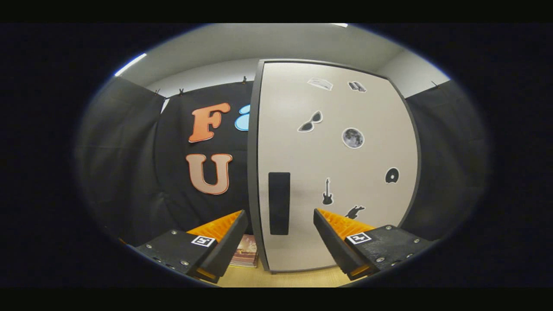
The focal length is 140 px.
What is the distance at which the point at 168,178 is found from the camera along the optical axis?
65.3 centimetres

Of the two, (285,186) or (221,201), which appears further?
(221,201)

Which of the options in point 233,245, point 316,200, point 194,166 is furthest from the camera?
point 194,166

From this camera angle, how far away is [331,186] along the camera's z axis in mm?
227

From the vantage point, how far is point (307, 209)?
228 millimetres

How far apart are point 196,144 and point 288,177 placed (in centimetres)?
71.2

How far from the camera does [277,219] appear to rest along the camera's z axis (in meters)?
0.229

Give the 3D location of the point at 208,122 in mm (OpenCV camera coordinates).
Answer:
(-414, -251, 733)

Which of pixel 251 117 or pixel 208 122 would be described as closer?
pixel 251 117

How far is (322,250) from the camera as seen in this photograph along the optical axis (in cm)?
23.0

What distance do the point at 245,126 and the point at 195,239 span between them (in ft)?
2.413

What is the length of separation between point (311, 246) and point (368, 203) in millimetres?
157

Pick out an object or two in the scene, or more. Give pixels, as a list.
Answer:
- shut cabinet door (337, 172)

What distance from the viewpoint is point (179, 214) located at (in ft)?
2.248

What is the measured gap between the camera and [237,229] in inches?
4.17

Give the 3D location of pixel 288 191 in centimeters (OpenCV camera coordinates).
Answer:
(1.9, 6.2, 23.0)

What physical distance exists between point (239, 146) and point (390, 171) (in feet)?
2.247

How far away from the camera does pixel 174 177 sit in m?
0.674
